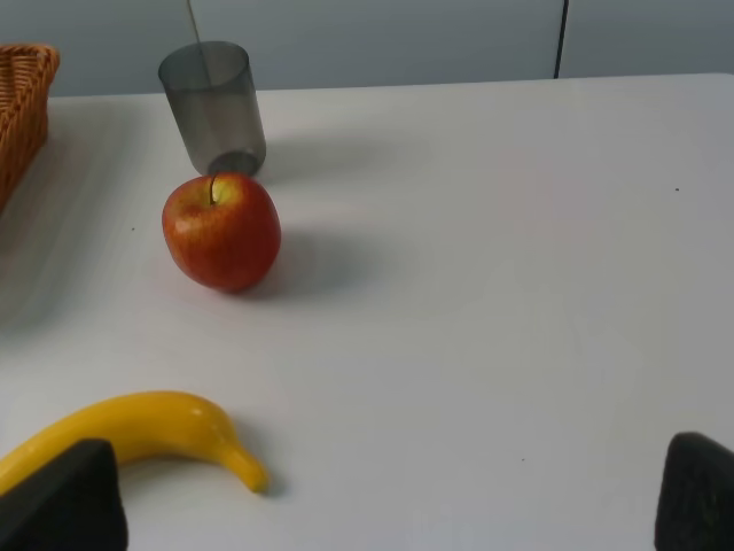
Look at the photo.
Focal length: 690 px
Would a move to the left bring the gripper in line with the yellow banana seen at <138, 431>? Yes
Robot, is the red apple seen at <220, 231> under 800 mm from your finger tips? Yes
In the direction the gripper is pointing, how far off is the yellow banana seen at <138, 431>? 22.3 cm
